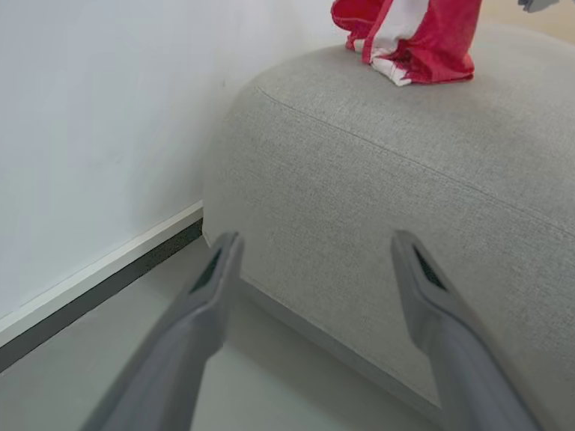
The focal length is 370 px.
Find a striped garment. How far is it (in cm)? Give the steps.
Pixel: (419, 18)
Endpoints: (331, 7), (480, 7)
Apparent size = 480 − 331 = 149 px
True size ≈ 15.3 cm
Depth = focal length × true size ÷ apparent size = 370 × 15.3 ÷ 149 = 38.0 cm
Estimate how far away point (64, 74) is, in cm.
32.9
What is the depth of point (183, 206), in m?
0.576
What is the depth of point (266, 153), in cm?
35.8
